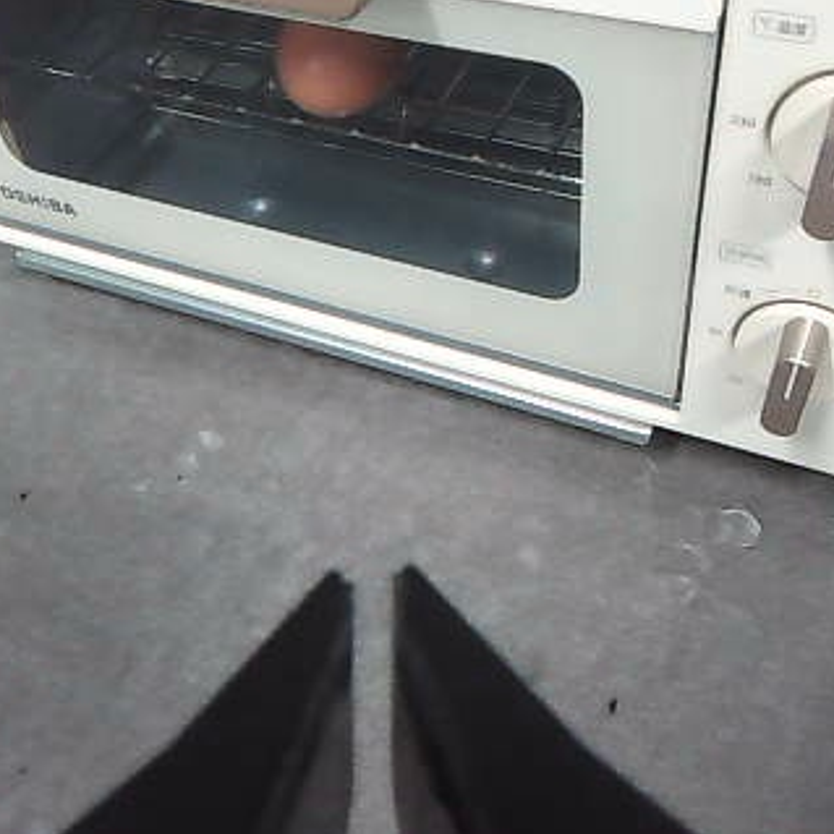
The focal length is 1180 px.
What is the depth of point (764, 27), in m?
0.268
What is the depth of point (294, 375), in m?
0.446
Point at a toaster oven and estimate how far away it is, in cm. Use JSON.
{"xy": [563, 64], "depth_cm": 30.1}
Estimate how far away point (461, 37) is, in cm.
30.8
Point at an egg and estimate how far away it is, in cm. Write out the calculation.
Location: (335, 71)
Opposite edges: (275, 62), (393, 85)
Span in pixels = sqrt((393 - 275)**2 + (85 - 62)**2) = 120 px
Actual span ~ 4.0 cm
Distance = focal length * actual span / span in pixels = 1180 * 4.0 / 120 = 39.3 cm
